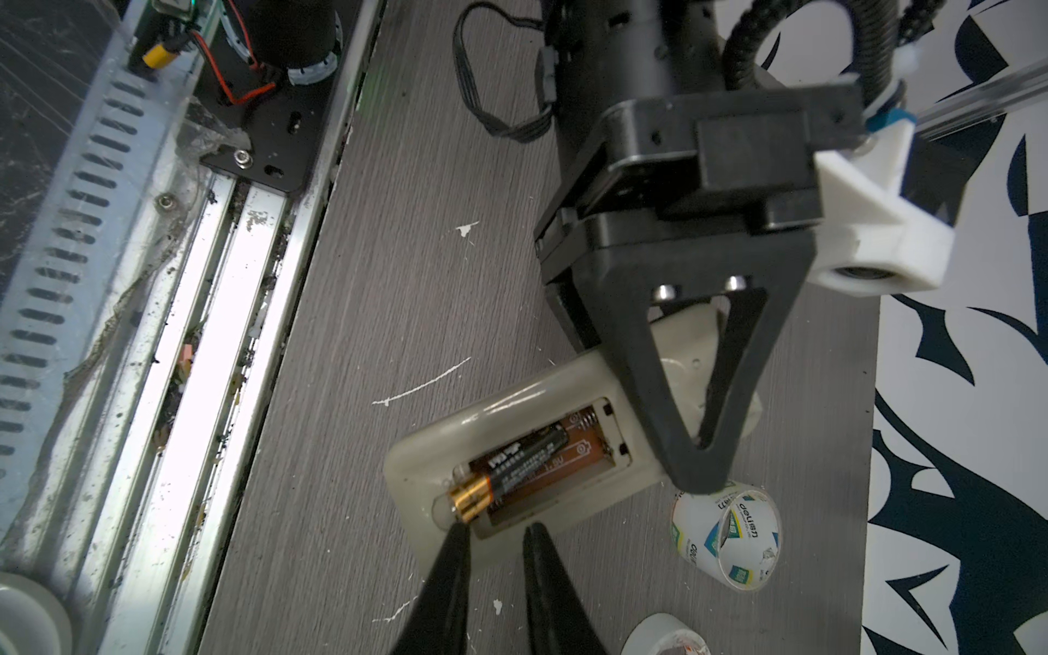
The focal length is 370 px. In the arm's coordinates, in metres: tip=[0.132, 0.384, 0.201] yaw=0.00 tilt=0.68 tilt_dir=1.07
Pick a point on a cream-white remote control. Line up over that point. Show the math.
Cream-white remote control: pixel (454, 453)
Where the gripper would land: (495, 541)
Gap right in the picture ≈ -0.004 m
Gap up in the picture ≈ 0.017 m
Picture right, in the arm's axes = (cos(yaw), sin(yaw)) = (cos(0.00), sin(0.00)) = (1.000, 0.000)
Picture up, in the arm's axes = (-sin(yaw), cos(yaw)) = (0.000, 1.000)
Move = gap right × picture right + gap up × picture up = -0.004 × (1.000, 0.000) + 0.017 × (0.000, 1.000) = (-0.004, 0.017) m
New position = tip + move = (0.132, 0.384) + (-0.004, 0.017) = (0.128, 0.401) m
Distance to move = √((-0.004)² + 0.017²) = 0.017 m
Lined up before the move (within 0.02 m)? 0.017 < 0.02, so yes
